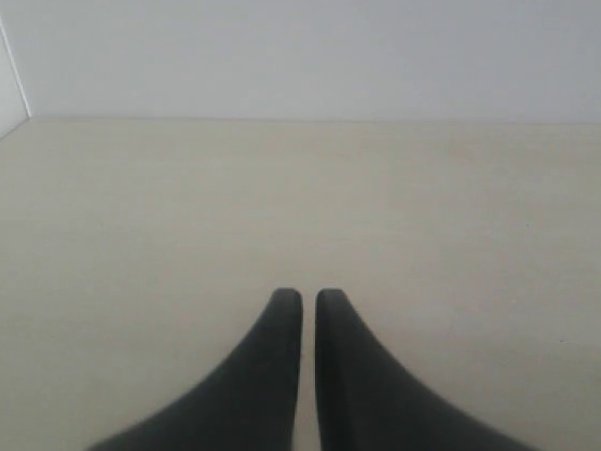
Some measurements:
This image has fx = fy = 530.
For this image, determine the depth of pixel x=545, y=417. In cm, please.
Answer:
I'd estimate 31.5 cm.
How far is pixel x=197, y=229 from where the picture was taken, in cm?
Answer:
I'd estimate 50.0 cm.
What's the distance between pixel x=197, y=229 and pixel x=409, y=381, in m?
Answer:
0.437 m or so.
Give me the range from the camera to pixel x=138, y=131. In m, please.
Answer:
Approximately 0.701 m.
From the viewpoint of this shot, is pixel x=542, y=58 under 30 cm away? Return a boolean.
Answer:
False
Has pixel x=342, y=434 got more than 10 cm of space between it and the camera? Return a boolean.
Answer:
False
